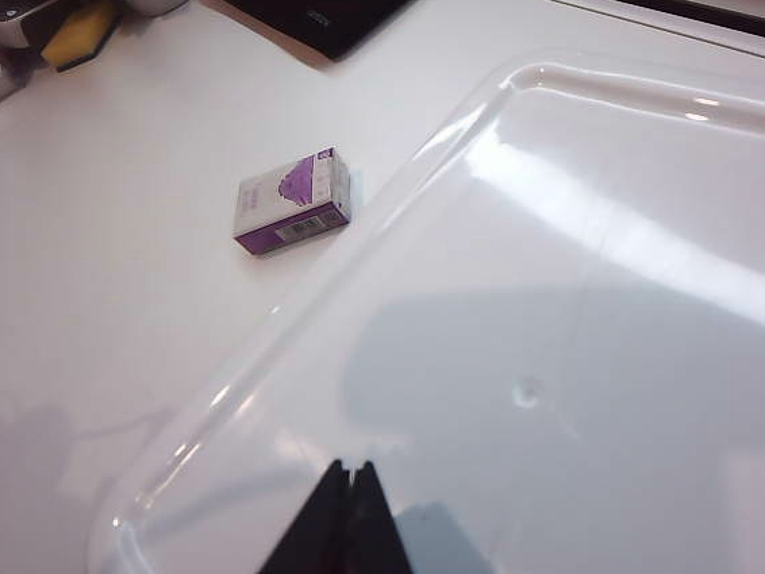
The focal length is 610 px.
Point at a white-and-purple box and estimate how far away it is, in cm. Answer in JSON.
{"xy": [298, 201], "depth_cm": 39.2}
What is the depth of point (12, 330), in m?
0.482
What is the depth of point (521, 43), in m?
0.447
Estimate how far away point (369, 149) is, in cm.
44.3
